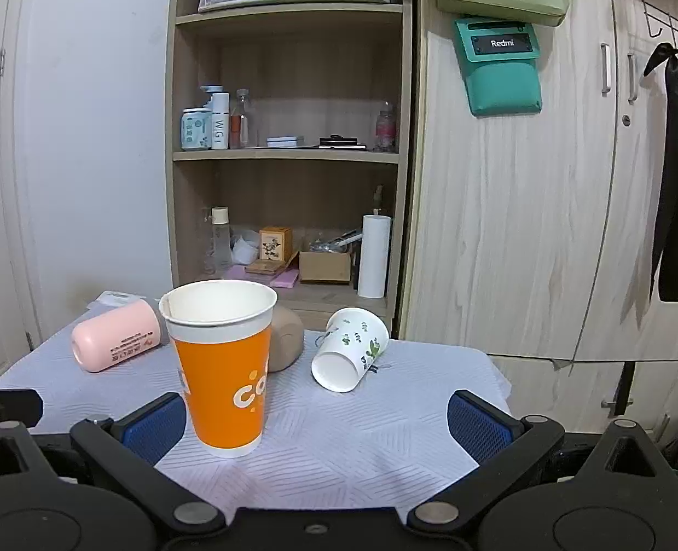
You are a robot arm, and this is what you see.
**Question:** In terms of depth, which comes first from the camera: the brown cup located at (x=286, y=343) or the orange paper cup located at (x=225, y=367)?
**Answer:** orange paper cup

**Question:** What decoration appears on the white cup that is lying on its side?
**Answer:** The white cup is decorated with a pattern of green leaves.

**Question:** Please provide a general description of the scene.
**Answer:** The photograph shows a table with several cups and similar containers on it, viewed from behind a pair of black gripper jaws. Behind the table stand an open shelf unit holding bottles and small items, and pale wooden cabinets with a pouch and a dark item hanging in front of them.

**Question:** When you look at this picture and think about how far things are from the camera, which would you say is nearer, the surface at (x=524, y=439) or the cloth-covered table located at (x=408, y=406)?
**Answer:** surface at (x=524, y=439)

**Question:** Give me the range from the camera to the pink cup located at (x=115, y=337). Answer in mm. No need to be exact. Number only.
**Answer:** 405

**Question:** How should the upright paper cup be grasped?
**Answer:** Gently around its sides, without crushing it.

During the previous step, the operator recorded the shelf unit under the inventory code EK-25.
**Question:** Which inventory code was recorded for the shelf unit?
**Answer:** The inventory code recorded for the shelf unit was EK-25.

